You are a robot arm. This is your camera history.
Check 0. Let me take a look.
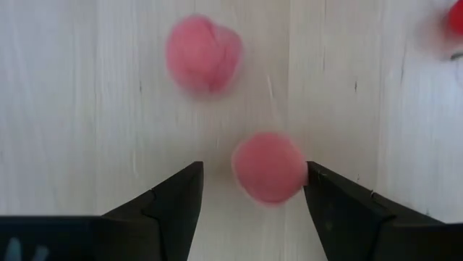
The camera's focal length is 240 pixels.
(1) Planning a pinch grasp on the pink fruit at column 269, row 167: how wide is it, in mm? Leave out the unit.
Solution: 30
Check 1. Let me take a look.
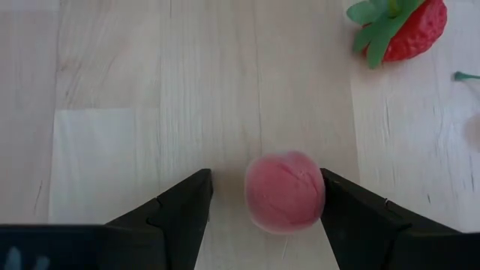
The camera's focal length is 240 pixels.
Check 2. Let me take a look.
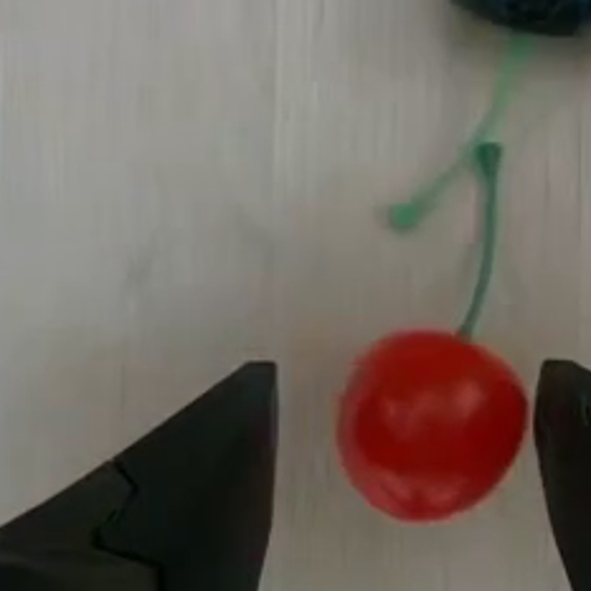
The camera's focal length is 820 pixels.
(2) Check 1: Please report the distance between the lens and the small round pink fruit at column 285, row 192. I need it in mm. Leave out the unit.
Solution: 87
